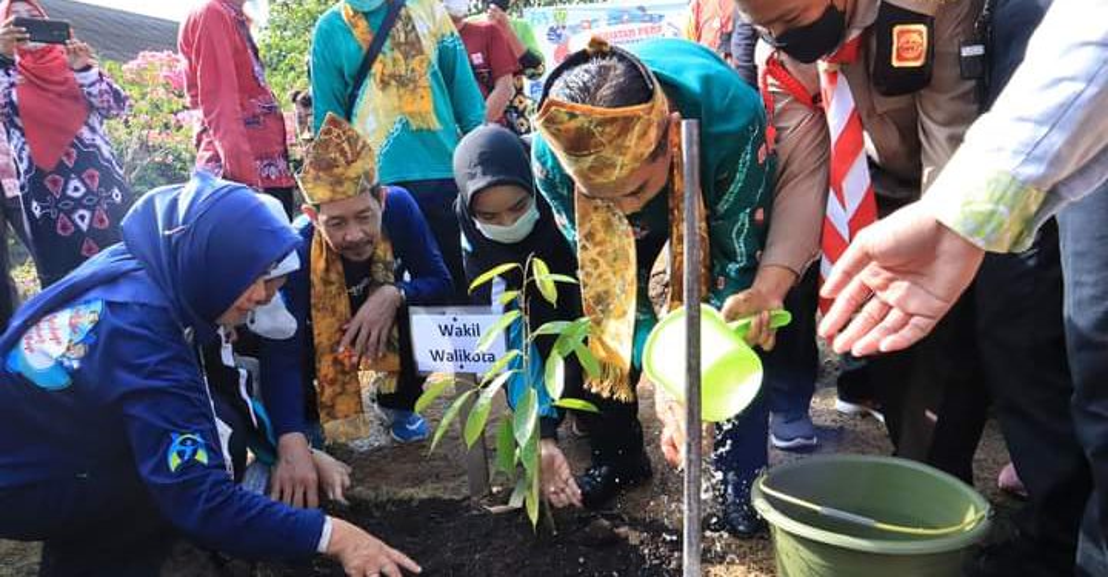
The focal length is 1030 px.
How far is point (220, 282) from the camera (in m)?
1.699
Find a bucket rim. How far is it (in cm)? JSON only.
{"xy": [874, 543], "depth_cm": 144.1}
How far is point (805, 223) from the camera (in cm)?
182.7
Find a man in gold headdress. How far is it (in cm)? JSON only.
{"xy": [644, 216], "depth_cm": 188.8}
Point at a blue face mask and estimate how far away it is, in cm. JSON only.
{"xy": [511, 228], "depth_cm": 201.7}
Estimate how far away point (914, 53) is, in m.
1.623
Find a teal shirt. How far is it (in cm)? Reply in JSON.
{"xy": [719, 171], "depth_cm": 175.8}
